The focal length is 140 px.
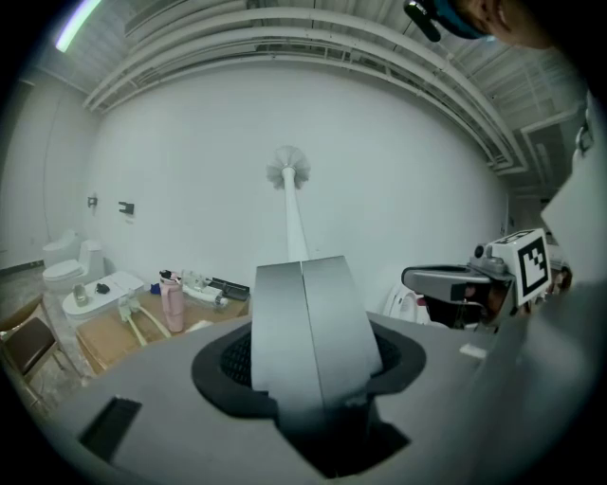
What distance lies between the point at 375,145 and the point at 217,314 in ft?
4.899

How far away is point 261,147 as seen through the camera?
2.738ft

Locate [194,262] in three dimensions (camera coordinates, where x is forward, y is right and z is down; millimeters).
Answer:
(888, -799, 155)

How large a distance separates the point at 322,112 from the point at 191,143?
1.038m

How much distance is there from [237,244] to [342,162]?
887 mm

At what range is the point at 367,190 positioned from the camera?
0.892 meters

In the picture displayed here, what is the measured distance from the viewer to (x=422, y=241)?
3.160 feet

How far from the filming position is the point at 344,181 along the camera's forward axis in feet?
2.875

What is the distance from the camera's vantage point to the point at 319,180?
86.8cm

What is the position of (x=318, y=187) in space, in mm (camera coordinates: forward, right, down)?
(871, 85, -348)

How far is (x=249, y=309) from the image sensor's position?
2.980ft

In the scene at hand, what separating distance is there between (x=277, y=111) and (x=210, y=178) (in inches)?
26.88

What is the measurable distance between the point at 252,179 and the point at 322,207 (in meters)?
0.490

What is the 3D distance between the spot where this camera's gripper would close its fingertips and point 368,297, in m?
1.025

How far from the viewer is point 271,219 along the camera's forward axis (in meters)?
0.881

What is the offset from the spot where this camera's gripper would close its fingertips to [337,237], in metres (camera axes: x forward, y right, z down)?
(0.795, 0.200, -0.082)

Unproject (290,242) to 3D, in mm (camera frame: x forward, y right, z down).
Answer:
(125, -12, 1)

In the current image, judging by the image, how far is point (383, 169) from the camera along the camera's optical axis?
2.914ft

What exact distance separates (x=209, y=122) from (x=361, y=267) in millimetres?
1603

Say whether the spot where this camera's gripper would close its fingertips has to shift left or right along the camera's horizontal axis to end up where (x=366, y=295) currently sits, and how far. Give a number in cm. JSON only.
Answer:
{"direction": "right", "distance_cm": 43.8}

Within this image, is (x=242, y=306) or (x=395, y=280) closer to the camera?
(x=242, y=306)

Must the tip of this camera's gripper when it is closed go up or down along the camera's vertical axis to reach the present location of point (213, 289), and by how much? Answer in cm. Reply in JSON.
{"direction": "down", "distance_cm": 24.5}

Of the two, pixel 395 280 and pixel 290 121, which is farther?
pixel 395 280

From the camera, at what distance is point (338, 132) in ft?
2.775
